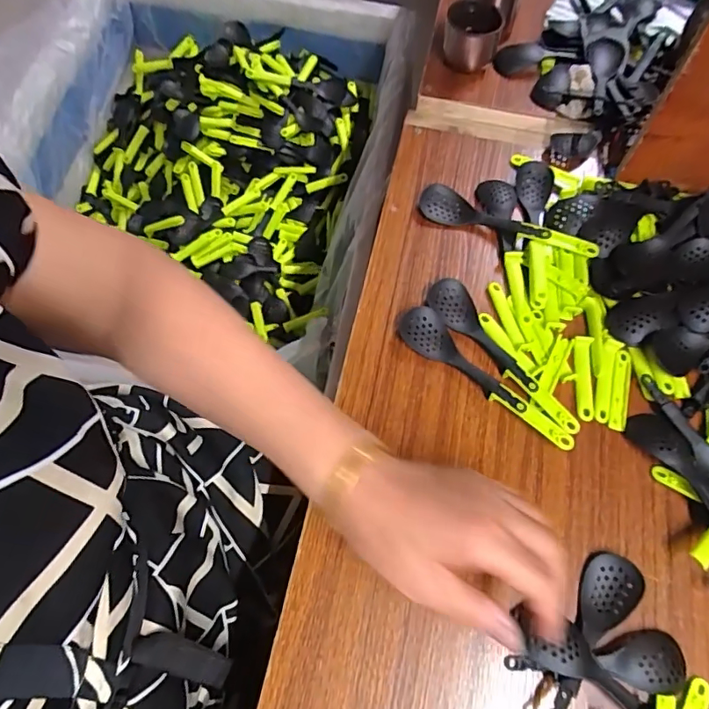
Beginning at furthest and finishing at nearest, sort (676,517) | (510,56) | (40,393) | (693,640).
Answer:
(510,56), (676,517), (693,640), (40,393)

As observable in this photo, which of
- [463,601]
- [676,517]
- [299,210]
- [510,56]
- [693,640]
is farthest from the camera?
[299,210]

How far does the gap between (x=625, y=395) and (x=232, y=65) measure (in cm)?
92.1

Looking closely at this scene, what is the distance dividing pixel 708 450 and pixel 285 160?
822mm

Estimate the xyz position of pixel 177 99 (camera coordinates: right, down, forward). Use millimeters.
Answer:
(-310, -447, 943)

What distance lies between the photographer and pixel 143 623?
1.151 ft

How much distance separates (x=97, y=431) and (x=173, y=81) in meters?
0.903

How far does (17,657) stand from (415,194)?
475 mm

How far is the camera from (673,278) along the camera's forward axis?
0.470 m

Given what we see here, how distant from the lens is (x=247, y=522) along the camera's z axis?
0.480 meters

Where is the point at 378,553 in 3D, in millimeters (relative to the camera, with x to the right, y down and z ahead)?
(14, 114, 273)

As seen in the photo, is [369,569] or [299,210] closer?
[369,569]

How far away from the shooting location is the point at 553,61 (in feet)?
1.993

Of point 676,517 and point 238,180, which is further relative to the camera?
point 238,180

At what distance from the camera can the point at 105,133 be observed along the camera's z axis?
107.7 cm

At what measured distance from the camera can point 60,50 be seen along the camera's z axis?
927 mm

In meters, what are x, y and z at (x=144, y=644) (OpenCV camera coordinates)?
(-0.144, 0.202, 0.337)

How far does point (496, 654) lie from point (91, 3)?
1219 mm

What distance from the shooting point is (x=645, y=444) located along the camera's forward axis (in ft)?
1.322

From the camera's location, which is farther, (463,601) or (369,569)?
(369,569)

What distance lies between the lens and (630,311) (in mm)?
451

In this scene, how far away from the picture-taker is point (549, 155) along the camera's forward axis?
553mm

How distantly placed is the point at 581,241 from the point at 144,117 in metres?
0.925
